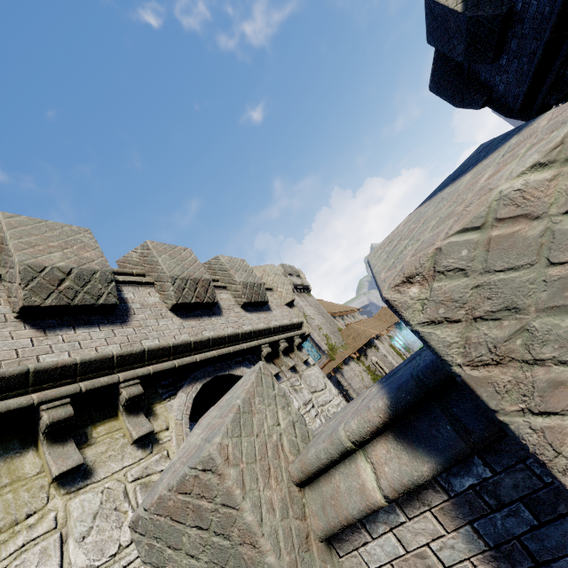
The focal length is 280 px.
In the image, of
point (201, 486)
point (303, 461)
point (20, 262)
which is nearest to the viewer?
point (201, 486)

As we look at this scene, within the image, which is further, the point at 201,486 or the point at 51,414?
the point at 51,414

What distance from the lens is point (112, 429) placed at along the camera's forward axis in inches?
166

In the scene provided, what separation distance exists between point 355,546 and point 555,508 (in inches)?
50.7

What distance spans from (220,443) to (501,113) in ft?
35.6

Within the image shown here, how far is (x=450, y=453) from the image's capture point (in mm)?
1733

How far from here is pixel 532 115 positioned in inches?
301

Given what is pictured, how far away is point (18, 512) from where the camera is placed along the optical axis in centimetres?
304

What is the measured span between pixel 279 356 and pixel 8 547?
21.3 feet

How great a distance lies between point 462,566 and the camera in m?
1.76

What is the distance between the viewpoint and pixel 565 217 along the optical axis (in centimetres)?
120

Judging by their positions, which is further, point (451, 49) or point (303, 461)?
point (451, 49)

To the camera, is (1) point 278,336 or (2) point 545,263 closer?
(2) point 545,263

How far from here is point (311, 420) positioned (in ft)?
24.9

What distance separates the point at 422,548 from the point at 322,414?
6.58 metres

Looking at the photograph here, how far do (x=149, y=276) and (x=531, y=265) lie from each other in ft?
22.1

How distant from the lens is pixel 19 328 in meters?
3.91

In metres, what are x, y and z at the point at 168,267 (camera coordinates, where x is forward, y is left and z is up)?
(6.41, 2.62, 0.37)

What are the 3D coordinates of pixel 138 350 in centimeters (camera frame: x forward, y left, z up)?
(487, 250, -113)

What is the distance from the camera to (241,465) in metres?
2.15

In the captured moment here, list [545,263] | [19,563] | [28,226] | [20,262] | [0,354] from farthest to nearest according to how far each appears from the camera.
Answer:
[28,226] → [20,262] → [0,354] → [19,563] → [545,263]

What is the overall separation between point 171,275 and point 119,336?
183cm

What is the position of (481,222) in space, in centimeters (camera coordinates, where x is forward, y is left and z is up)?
(135, -94, 29)
